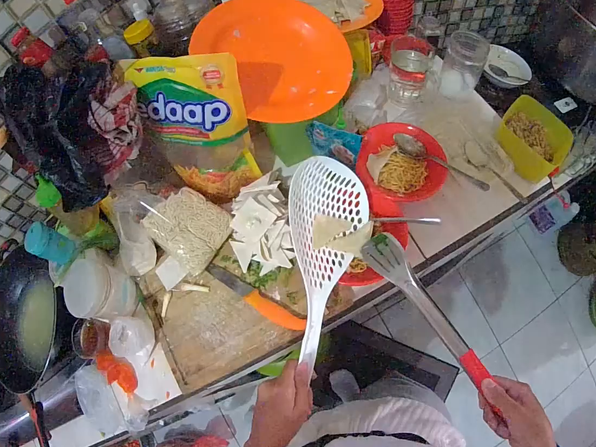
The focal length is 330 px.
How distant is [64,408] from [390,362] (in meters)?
1.160

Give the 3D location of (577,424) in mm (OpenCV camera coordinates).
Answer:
(1403, 954, 982)

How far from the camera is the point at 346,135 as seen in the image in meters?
0.466

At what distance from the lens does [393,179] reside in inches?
20.20

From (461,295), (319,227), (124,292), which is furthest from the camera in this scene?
(461,295)

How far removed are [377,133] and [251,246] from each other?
0.927ft

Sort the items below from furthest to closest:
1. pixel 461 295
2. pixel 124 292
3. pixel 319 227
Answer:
pixel 461 295 → pixel 124 292 → pixel 319 227

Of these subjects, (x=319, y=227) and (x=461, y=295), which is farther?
(x=461, y=295)

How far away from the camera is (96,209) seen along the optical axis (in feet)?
1.648

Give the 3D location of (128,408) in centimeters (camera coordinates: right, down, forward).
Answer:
(-28.7, 28.7, 43.2)

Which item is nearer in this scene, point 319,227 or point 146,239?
point 319,227

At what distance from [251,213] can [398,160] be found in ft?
0.819

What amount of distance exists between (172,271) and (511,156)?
0.665 metres

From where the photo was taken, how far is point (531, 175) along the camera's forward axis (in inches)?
22.22

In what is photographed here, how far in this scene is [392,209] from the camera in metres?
0.502

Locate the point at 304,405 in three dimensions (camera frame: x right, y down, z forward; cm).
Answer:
(0.5, 20.2, 33.3)

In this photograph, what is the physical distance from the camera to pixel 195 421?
4.063 ft

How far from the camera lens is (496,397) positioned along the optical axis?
26.8 centimetres

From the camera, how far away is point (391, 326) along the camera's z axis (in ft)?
4.241

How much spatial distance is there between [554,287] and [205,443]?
174.6cm

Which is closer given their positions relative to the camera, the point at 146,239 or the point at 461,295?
the point at 146,239

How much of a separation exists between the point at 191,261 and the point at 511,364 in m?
1.419

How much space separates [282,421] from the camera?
0.313m
